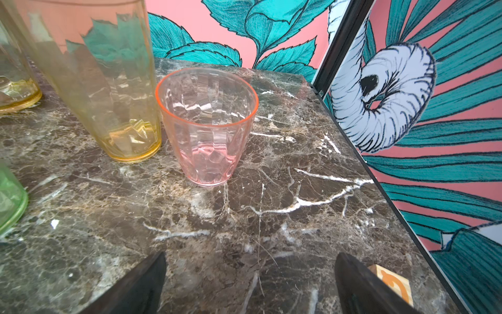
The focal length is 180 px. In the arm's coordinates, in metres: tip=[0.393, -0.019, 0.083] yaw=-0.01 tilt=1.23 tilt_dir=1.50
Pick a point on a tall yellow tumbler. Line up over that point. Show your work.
Tall yellow tumbler: at (109, 89)
Where the gripper would land: (234, 289)
Gap right in the image: about -0.114 m
Gap up in the image: about 0.100 m
Image right, in the arm's axes = (cos(yaw), sin(yaw)) = (cos(-0.01), sin(-0.01)) = (1.000, -0.010)
Image up, in the arm's axes = (-sin(yaw), cos(yaw)) = (0.010, 1.000)
Move = gap right * image right + gap up * image up = -0.114 * (1.000, -0.010) + 0.100 * (0.010, 1.000) = (-0.113, 0.101) m
New position = tip + move = (0.393, -0.019) + (-0.113, 0.101) = (0.280, 0.082) m
Distance to move = sqrt((-0.113)^2 + 0.101^2) = 0.152 m
Lined up before the move (within 0.02 m)? 0.152 >= 0.02, so no
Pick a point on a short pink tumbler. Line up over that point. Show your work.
Short pink tumbler: at (206, 128)
Where the gripper would land: (234, 289)
Gap right in the image: about -0.036 m
Gap up in the image: about 0.074 m
Image right, in the arm's axes = (cos(yaw), sin(yaw)) = (cos(-0.01), sin(-0.01)) = (1.000, -0.010)
Image up, in the arm's axes = (-sin(yaw), cos(yaw)) = (0.010, 1.000)
Move = gap right * image right + gap up * image up = -0.036 * (1.000, -0.010) + 0.074 * (0.010, 1.000) = (-0.035, 0.074) m
New position = tip + move = (0.393, -0.019) + (-0.035, 0.074) = (0.358, 0.055) m
Distance to move = sqrt((-0.035)^2 + 0.074^2) = 0.082 m
Lined up before the move (within 0.02 m)? 0.082 >= 0.02, so no
